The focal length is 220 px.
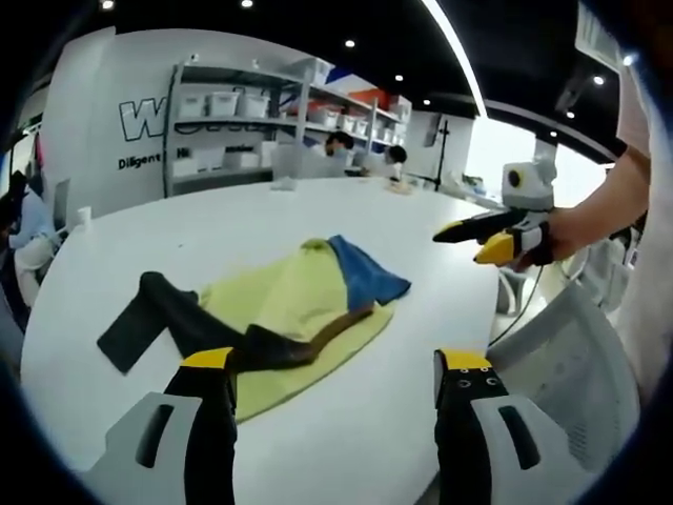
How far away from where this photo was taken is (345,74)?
10.372ft

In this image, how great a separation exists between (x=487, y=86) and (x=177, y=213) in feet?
16.71

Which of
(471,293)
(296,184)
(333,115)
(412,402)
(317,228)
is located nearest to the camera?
(412,402)

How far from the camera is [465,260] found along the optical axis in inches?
21.67

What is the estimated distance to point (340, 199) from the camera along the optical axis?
38.25 inches

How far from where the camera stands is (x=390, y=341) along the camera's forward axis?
27.9 centimetres

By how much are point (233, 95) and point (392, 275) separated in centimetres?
221.3

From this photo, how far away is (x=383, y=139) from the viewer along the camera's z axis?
376.6cm

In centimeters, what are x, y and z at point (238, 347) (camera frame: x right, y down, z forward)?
(-11.5, 10.7, 21.5)

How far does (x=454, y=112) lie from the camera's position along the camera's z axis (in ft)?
13.99

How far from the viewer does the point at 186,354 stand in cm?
19.6

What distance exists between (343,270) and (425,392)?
0.829 ft

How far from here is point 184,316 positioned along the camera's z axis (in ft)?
0.73

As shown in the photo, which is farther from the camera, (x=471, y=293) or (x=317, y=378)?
(x=471, y=293)

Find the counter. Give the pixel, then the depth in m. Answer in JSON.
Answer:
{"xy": [263, 216], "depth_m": 0.654}

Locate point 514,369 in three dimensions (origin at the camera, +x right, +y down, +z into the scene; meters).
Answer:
(0.225, 0.152, 0.192)

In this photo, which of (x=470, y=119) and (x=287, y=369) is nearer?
(x=287, y=369)

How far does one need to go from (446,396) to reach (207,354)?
0.11m
